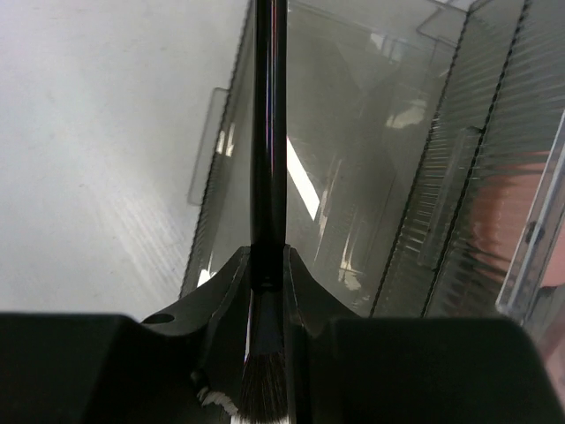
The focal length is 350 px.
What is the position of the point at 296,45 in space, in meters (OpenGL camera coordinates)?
(0.010, 0.123, -0.246)

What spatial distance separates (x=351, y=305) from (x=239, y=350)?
19.1cm

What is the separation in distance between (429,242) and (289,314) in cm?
11.8

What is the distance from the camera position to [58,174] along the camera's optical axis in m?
0.24

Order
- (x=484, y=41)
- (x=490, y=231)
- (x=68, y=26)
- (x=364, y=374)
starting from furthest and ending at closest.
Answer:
(x=68, y=26), (x=484, y=41), (x=490, y=231), (x=364, y=374)

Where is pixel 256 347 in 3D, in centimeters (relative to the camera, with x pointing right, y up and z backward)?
(-0.9, -4.5, -11.9)

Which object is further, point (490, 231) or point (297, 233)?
point (297, 233)

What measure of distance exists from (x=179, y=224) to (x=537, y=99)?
0.710ft

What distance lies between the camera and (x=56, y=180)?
9.40 inches

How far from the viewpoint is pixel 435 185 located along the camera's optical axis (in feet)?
0.60

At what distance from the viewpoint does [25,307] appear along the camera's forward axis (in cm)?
24.6

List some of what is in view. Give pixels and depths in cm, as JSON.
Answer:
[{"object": "black-handled brush", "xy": [267, 132], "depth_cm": 12.6}]

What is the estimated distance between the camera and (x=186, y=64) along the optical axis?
9.43 inches

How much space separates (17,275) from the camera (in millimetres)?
243

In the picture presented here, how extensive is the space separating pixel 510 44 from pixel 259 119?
0.12 meters

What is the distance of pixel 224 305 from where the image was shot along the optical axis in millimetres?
84

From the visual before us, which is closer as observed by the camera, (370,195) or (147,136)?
(147,136)

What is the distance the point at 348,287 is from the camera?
0.27 meters
